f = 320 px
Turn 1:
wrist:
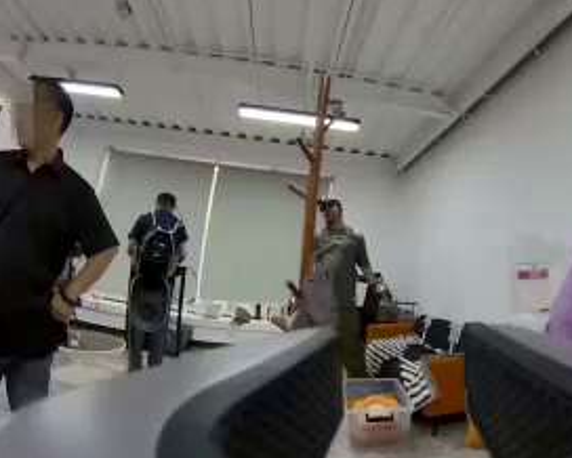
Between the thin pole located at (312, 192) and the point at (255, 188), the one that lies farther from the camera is the point at (255, 188).
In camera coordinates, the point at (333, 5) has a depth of 1.9 metres.
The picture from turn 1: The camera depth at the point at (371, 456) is 1.7 metres.
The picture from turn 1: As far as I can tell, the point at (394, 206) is 4.6 metres from the camera.
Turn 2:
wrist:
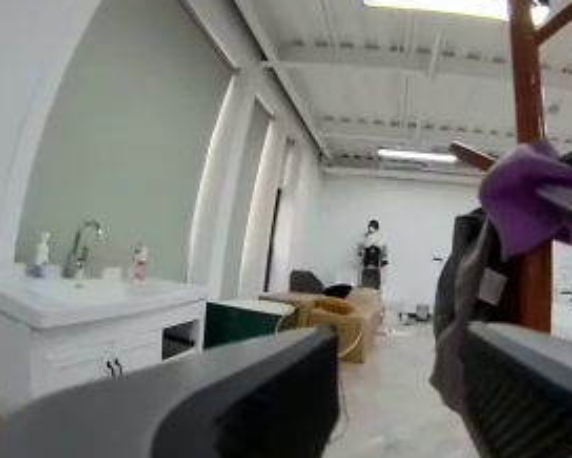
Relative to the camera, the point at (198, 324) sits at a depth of 1.7 metres.
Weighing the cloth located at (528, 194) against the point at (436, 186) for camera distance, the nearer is the cloth located at (528, 194).
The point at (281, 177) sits 4.2 metres from the camera.
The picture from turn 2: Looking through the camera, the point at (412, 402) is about 2.1 metres away.
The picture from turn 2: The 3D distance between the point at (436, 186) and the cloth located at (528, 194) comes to 4.8 metres.
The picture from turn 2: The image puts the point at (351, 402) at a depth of 2.1 metres.
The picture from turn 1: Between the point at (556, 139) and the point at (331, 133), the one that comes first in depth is the point at (556, 139).
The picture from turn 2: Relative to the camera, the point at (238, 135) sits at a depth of 2.8 metres.
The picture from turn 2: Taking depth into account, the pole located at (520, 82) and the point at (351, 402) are 2.4 metres apart.
